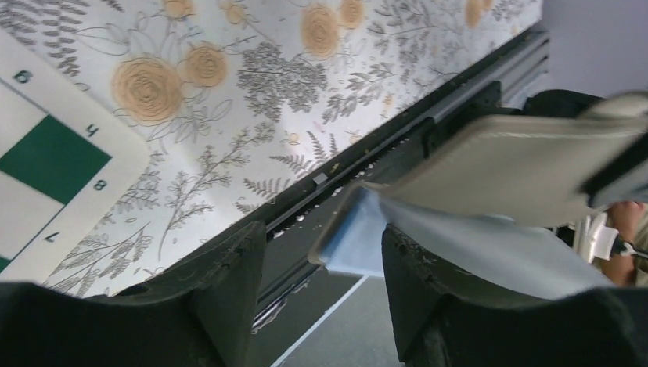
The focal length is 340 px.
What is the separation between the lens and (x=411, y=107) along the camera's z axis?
1.283 ft

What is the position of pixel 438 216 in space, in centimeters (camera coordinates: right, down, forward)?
(4.3, 1.2, 12.5)

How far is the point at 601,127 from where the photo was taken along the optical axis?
0.308ft

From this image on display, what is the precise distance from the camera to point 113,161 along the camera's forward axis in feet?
0.669

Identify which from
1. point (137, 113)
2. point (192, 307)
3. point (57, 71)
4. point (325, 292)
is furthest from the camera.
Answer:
point (325, 292)

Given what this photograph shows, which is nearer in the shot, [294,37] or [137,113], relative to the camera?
[137,113]

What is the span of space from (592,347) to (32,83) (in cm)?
23.6

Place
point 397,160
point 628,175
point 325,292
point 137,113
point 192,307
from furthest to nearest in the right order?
point 397,160, point 325,292, point 137,113, point 628,175, point 192,307

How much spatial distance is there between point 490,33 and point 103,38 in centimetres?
47.5

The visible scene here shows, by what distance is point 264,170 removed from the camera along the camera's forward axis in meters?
0.278

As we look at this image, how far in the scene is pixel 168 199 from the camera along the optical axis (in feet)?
0.761

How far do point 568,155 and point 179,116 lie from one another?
0.215 m

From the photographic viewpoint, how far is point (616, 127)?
0.096 metres

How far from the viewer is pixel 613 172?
0.376ft

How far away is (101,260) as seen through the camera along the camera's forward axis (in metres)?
0.212

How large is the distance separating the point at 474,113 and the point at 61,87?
17.59 inches

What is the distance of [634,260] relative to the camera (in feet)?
3.932

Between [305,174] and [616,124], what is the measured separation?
23.4cm

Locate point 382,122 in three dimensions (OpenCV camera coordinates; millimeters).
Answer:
(62, -65, 361)

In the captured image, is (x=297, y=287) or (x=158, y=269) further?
(x=297, y=287)

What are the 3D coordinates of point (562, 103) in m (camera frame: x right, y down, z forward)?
(0.256, -0.086, 0.357)

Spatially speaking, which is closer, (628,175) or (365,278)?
(628,175)

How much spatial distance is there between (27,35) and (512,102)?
2.028 ft
